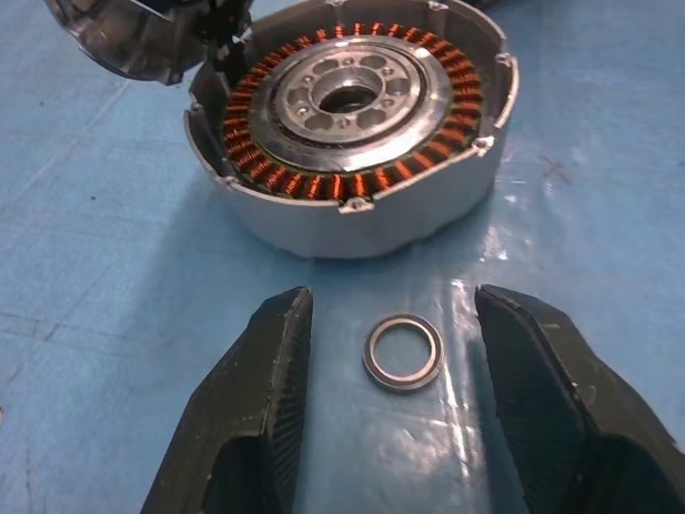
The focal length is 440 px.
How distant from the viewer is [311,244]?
11.5cm

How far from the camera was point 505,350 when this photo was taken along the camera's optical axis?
9.2cm

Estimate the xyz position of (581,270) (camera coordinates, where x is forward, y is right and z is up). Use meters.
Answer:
(0.113, 0.062, -0.004)

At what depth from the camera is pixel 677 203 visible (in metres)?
0.119

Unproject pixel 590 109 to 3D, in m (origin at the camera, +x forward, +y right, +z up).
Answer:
(0.142, 0.081, 0.048)

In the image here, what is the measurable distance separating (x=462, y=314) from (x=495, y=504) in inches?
1.69

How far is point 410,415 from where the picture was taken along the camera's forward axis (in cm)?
10.0

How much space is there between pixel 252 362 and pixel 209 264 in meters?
0.065

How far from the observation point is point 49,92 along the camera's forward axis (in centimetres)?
19.9

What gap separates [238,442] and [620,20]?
0.194 meters

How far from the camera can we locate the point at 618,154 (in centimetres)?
13.0

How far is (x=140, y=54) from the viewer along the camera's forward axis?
112 millimetres

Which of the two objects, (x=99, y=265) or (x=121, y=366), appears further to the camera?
(x=99, y=265)

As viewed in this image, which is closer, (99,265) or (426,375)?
(426,375)

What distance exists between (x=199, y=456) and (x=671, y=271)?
116mm

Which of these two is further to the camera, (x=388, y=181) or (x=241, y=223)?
(x=241, y=223)

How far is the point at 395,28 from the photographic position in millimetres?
143

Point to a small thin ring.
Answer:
(402,352)
